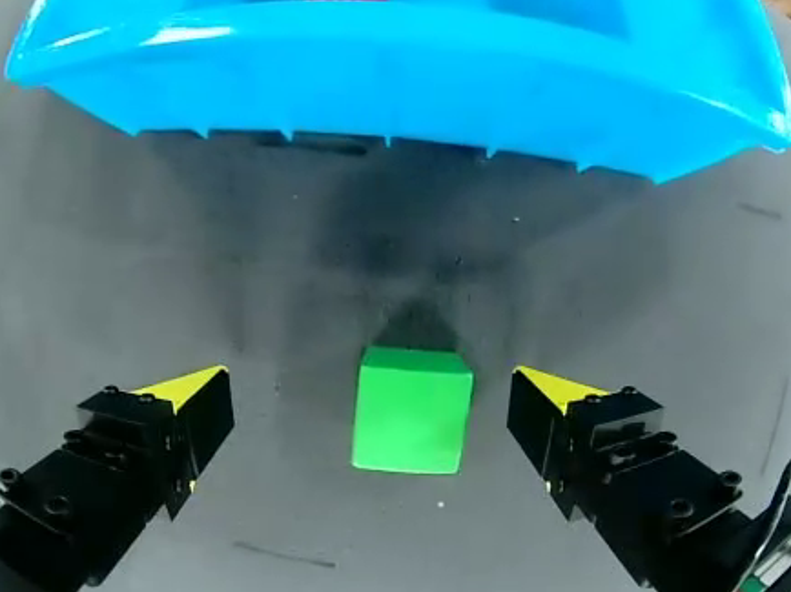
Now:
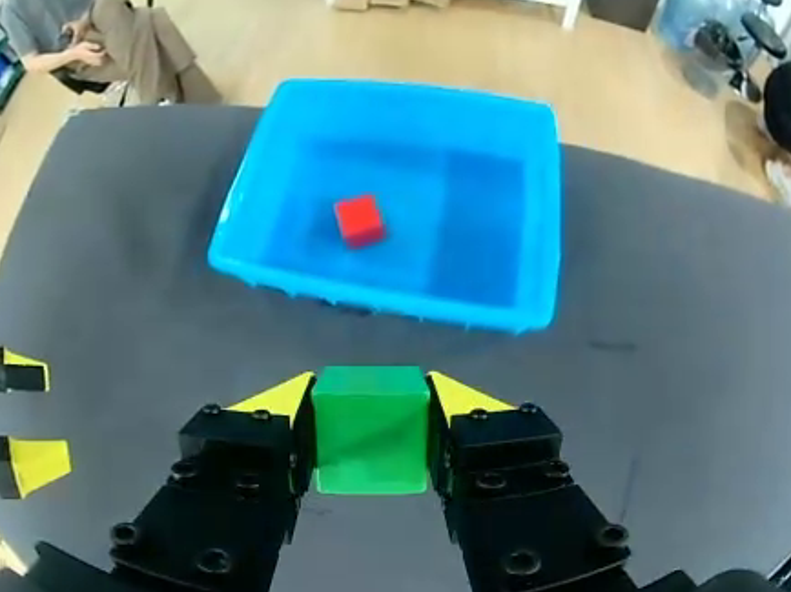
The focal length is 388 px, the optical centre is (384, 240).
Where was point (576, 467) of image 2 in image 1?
[730, 412]
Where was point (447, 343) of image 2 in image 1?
[538, 198]
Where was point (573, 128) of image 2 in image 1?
out of view
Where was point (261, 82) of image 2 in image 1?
out of view
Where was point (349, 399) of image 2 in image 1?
moved
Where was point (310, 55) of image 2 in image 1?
out of view
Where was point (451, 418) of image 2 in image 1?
on the gripper
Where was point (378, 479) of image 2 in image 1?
moved
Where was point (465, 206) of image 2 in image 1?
out of view
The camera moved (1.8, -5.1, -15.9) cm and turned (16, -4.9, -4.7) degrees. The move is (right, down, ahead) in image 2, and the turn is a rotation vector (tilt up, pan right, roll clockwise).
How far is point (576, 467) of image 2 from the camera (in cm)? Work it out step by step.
In image 1: (730, 412)
Lens distortion: too large to triangulate
Depth by eye ≈ 22.8 cm
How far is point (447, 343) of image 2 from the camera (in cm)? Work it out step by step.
In image 1: (538, 198)
Lens distortion: too large to triangulate
Depth by eye ≈ 27.9 cm
